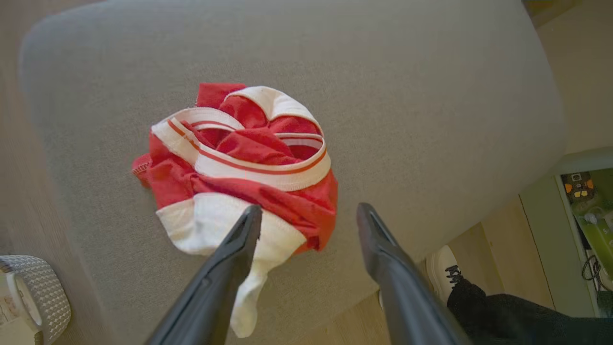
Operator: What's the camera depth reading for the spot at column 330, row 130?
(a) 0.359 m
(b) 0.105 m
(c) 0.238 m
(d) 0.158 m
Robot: (a) 0.359 m
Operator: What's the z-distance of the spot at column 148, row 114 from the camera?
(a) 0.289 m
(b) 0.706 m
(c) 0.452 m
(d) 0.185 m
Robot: (a) 0.289 m
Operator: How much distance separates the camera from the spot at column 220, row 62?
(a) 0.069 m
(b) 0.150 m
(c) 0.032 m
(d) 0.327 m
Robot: (d) 0.327 m
